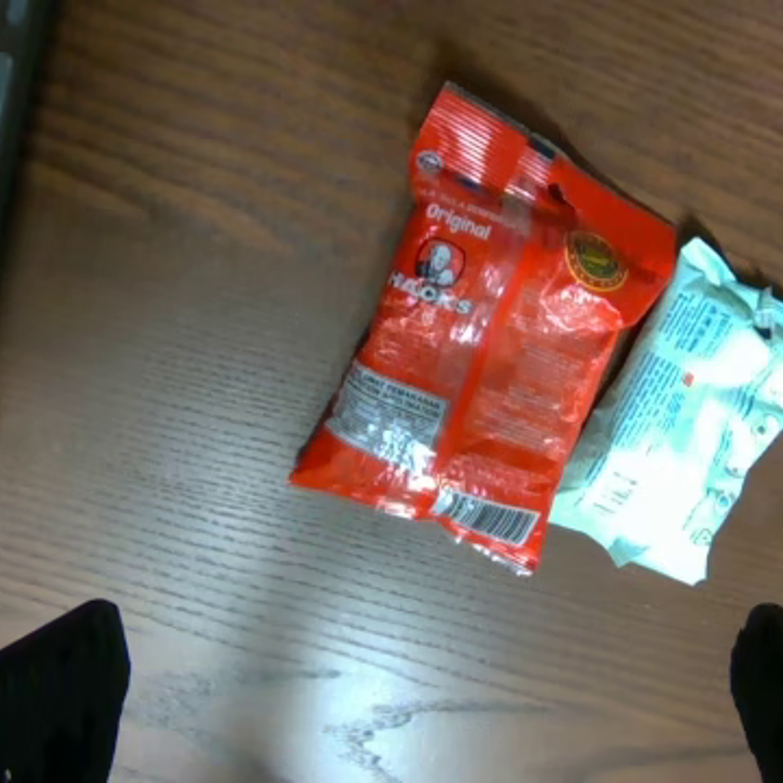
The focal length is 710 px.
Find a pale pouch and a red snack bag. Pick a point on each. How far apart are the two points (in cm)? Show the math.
Pale pouch: pixel (727, 370), depth ≈ 28.4 cm
Red snack bag: pixel (533, 262), depth ≈ 26.0 cm
Gap across the image ≈ 9.1 cm
Depth gap = 28.4 - 26.0 = 2.4 cm
Straight-line distance = sqrt(gap across the image^2 + depth gap^2) = sqrt(9.1^2 + 2.4^2) = 9.4 cm
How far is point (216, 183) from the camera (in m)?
0.278
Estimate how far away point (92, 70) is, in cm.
26.5
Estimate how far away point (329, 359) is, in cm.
29.7
